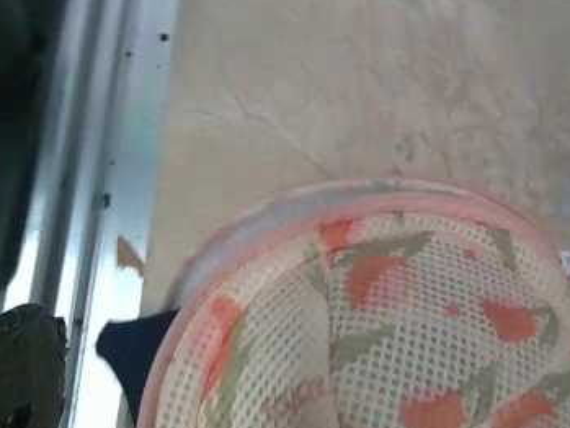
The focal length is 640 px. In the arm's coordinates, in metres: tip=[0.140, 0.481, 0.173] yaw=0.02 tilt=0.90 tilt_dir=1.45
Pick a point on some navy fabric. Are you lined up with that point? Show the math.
Navy fabric: at (129, 345)
Going straight down, the gripper lands at: (298, 379)
Gap right in the image ≈ -0.057 m
Gap up in the image ≈ 0.012 m
Image right, in the arm's axes = (cos(yaw), sin(yaw)) = (cos(0.02), sin(0.02)) = (1.000, 0.020)
Image up, in the arm's axes = (-sin(yaw), cos(yaw)) = (-0.020, 1.000)
Move = gap right × image right + gap up × image up = -0.057 × (1.000, 0.020) + 0.012 × (-0.020, 1.000) = (-0.057, 0.011) m
Target = tip + move = (0.140, 0.481) + (-0.057, 0.011) = (0.083, 0.492) m
Length of the move = √((-0.057)² + 0.011²) = 0.058 m
Lined up (within 0.02 m)? 0.058 ≥ 0.02, so no
